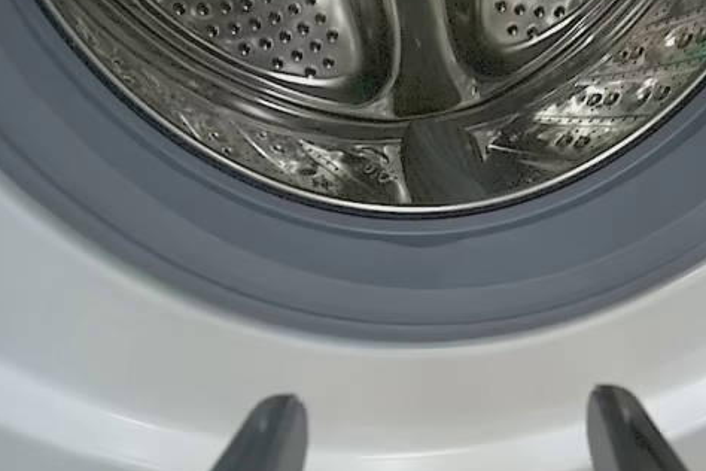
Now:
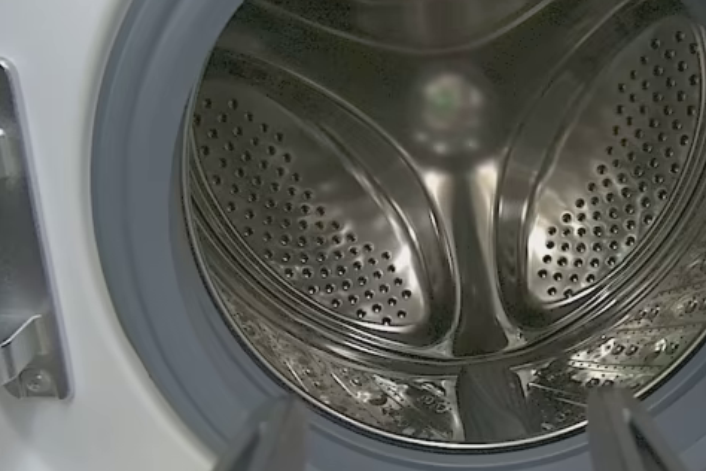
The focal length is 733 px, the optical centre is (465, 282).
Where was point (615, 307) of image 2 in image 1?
[593, 46]
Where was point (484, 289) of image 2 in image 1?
[429, 28]
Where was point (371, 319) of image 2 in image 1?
[291, 70]
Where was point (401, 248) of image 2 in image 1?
out of view
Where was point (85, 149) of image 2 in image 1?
out of view
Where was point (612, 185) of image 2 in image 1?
out of view
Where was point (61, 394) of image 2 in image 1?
out of view
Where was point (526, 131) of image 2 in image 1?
out of view
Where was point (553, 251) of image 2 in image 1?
out of view
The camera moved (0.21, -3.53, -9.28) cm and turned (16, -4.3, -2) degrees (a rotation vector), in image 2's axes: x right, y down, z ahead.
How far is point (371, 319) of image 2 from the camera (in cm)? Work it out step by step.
Same point in image 1: (291, 70)
Lens distortion: small
With the camera's turn undone = (291, 70) rotated by (-16, 4.3, 2) degrees = (358, 277)
Disparity in y = 277 − 319 = -42 px
Pixels from centre = 277 − 282 = -5 px
Depth = (focal length × move down − pixels from centre × move ahead) ÷ disparity = (733 × (-3.53) − (-5) × (-9.28)) ÷ (-42) = (-2587.49 − 46.4) ÷ (-42) = -2633.89 ÷ (-42) = 62.7 cm
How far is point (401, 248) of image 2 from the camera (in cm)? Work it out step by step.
Same point in image 1: out of view, so can't triangulate
Depth by eye ≈ 60.7 cm
